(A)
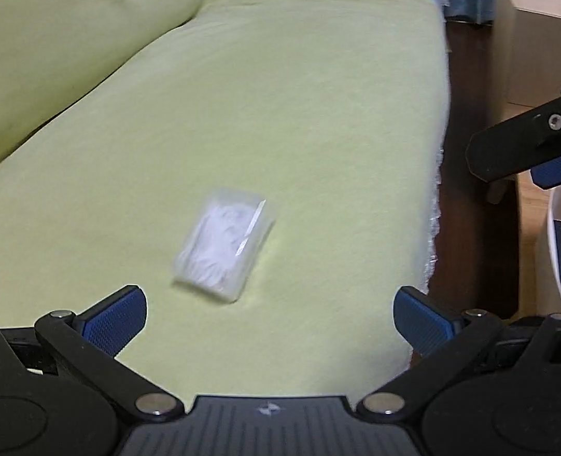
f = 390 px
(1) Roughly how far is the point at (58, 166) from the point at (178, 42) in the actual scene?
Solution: It's about 36.8 centimeters.
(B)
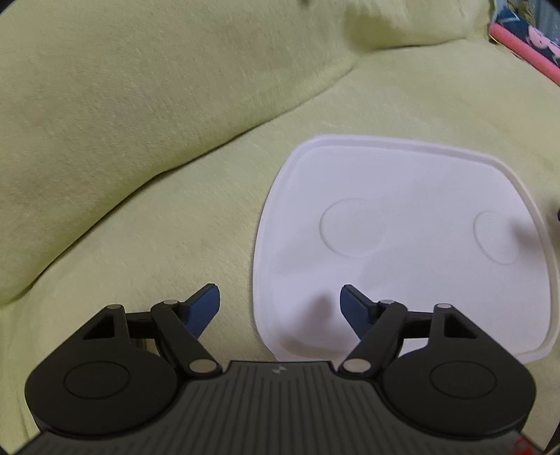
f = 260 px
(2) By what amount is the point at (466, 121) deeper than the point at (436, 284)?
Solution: It's 14.2 centimeters deeper.
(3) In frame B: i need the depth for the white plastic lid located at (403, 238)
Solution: That's 18.4 centimeters.
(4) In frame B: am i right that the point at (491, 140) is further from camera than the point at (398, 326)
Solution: yes
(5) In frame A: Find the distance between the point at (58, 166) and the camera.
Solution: Its depth is about 44.2 centimeters.
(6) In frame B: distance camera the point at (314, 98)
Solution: Roughly 37.1 centimeters from the viewpoint.
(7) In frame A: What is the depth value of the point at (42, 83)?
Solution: Close to 52.1 centimeters.
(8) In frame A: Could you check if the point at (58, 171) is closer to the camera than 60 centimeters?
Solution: yes
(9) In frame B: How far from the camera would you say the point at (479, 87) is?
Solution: Estimated at 36.0 centimeters.
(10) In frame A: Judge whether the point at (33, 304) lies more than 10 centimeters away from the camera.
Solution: yes
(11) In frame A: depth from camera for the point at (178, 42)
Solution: It's roughly 66.6 centimeters from the lens.
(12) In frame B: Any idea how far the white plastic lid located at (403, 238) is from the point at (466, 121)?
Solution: They're about 27.7 centimeters apart.
